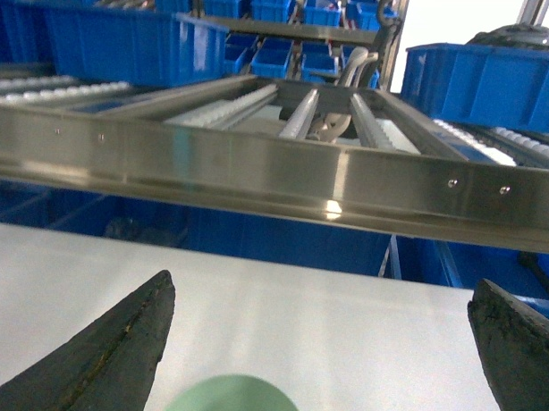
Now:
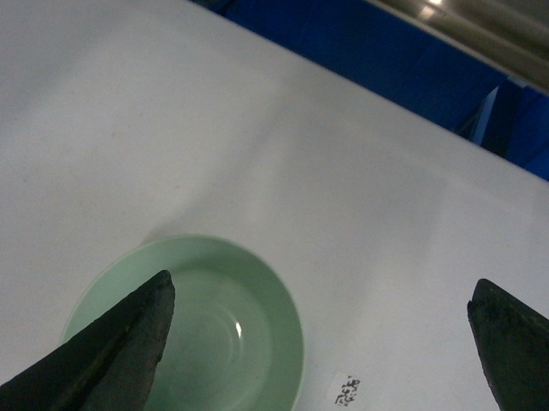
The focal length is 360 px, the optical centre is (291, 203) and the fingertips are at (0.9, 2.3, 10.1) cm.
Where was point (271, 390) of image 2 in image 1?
out of view
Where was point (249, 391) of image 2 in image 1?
out of view
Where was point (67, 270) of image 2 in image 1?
out of view
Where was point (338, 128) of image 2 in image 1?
[287, 294]
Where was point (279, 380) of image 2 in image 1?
out of view
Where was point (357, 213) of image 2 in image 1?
[319, 345]
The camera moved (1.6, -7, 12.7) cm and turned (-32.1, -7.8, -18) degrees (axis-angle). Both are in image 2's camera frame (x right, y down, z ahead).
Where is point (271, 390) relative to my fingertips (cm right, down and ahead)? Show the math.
Match in image 1: out of view, so can't triangulate
Depth by eye ~ 20.5 cm
Right of the camera ~ -1.2 cm
Down from the camera ~ 10.8 cm
From the fingertips = (right, down, depth) - fingertips = (-1.2, 10.8, 20.5) - (0.9, 2.3, 10.1) = (-2.1, 8.5, 10.4) cm
Is that point where the fingertips would close? no
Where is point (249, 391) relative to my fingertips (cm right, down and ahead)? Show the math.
Match in image 1: out of view, so can't triangulate
Depth by eye ~ 21.5 cm
Right of the camera ~ -2.5 cm
Down from the camera ~ 11.4 cm
From the fingertips = (right, down, depth) - fingertips = (-2.5, 11.4, 21.5) - (0.9, 2.3, 10.1) = (-3.4, 9.1, 11.4) cm
Is that point where the fingertips would close? no
